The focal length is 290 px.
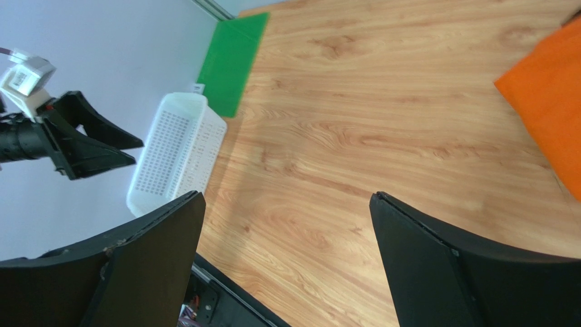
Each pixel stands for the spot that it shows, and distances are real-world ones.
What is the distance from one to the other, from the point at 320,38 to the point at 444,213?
45.5 centimetres

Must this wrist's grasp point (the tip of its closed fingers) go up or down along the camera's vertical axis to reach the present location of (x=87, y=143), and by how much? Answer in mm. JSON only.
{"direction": "up", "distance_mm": 43}

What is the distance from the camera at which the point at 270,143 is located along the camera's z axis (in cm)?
67.8

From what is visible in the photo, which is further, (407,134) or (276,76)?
(276,76)

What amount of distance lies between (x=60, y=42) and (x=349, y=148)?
0.717 m

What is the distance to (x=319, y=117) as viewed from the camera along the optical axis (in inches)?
23.88

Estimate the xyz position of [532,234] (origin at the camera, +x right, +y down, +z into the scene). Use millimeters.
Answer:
(299, 87, 352)

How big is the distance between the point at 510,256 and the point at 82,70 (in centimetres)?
90.7

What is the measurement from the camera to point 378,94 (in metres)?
0.533

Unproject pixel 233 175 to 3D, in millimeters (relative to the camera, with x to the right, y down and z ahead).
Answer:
(-134, 31, 733)

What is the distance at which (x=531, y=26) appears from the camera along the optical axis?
407mm

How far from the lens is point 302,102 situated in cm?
64.7

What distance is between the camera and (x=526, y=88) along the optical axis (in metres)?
0.336

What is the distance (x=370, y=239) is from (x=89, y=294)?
1.504 feet

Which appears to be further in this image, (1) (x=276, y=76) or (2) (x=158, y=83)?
(2) (x=158, y=83)

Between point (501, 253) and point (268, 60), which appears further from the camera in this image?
point (268, 60)

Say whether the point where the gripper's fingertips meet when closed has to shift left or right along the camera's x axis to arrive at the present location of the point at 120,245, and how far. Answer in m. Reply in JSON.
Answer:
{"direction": "left", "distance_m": 0.046}

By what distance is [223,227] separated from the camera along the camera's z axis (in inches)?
27.80

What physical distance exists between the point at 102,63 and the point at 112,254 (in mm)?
855

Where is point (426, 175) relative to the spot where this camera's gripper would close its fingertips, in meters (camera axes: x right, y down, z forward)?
(0.215, 0.003, 0.296)

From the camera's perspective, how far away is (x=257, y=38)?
0.813 m

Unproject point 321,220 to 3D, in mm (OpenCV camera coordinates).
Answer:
(65, 107, 542)

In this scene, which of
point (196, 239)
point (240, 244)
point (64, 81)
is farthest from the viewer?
point (64, 81)

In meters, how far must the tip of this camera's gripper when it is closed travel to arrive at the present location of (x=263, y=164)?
0.530

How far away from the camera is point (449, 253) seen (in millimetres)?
76

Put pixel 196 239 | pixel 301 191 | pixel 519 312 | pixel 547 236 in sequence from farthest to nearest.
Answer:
pixel 301 191, pixel 547 236, pixel 196 239, pixel 519 312
